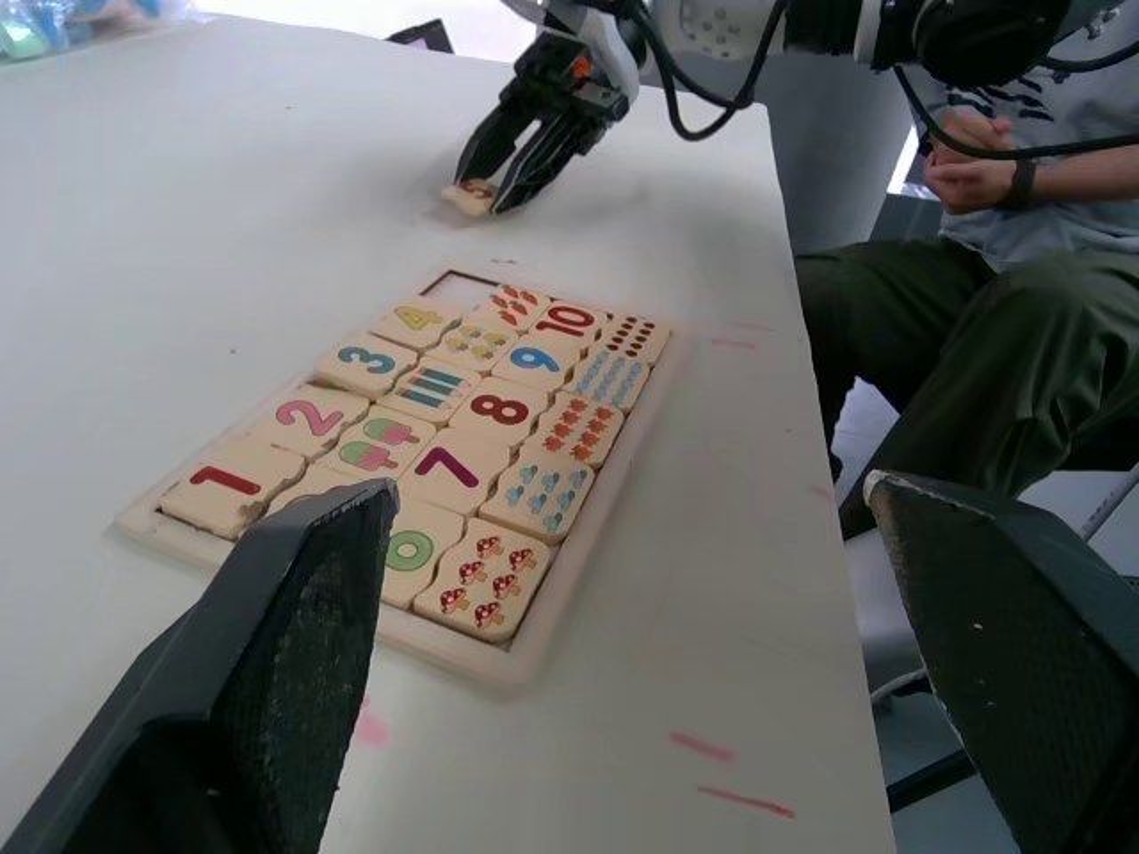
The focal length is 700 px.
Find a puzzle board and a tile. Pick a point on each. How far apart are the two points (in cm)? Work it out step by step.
Puzzle board: pixel (508, 408), depth ≈ 25.8 cm
Tile: pixel (242, 472), depth ≈ 21.5 cm
Gap in the image plane ≈ 8.1 cm
Depth gap = 25.8 - 21.5 = 4.3 cm
Straight-line distance = sqrt(gap in the image plane^2 + depth gap^2) = sqrt(8.1^2 + 4.3^2) = 9.2 cm
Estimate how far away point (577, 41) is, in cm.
38.2
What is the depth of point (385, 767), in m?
0.156
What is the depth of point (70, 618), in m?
0.173
